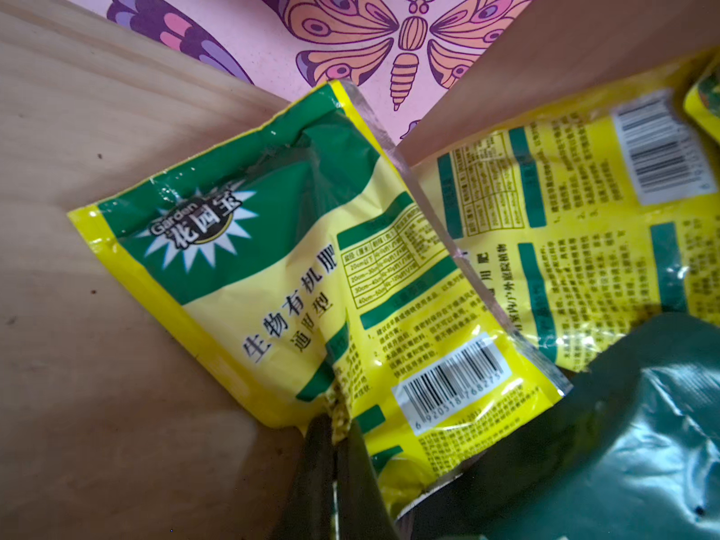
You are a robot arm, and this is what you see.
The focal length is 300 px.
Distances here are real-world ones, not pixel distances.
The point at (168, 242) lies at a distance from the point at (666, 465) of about 6.4in.
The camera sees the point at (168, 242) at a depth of 3.2in.
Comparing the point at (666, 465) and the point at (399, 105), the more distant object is the point at (399, 105).
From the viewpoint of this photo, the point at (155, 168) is 3.9in away.
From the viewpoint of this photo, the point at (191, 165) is 3.6in away.
